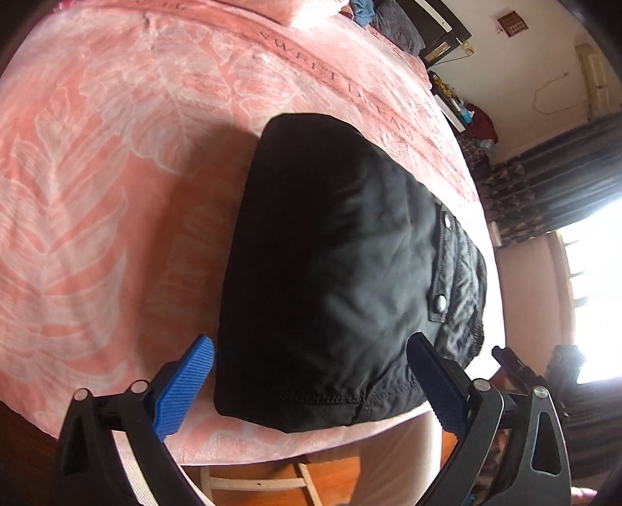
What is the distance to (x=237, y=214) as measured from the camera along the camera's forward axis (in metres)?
0.198

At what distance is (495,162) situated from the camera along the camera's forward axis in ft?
6.670

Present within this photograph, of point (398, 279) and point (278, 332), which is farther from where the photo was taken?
point (398, 279)

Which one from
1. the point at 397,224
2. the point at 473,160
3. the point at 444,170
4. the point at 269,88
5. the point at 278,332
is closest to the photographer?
the point at 278,332

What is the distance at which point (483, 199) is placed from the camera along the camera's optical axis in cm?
211.4

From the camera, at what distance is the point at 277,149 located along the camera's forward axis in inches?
7.27

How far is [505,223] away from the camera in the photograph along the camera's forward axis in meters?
1.850

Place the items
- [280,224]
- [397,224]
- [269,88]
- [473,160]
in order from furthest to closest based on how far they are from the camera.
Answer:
[473,160] → [269,88] → [397,224] → [280,224]

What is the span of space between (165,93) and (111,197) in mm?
133

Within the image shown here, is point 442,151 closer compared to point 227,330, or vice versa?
point 227,330

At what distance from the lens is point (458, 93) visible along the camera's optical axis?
1461 mm

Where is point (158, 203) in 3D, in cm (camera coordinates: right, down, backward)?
(-12.0, -4.1, -16.1)

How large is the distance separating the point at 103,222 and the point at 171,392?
146mm

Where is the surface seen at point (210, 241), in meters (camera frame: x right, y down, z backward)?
(-0.079, -0.009, -0.179)

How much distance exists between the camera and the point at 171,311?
0.147 metres

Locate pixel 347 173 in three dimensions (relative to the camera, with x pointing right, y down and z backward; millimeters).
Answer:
(27, -59, -171)

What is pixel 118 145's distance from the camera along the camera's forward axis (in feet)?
0.477

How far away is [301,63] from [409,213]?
357 mm

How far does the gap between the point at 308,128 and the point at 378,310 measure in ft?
0.500

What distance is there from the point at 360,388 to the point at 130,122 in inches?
11.37

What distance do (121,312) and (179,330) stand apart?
0.150ft

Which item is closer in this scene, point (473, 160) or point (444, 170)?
point (444, 170)

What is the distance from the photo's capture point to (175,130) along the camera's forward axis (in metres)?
0.180
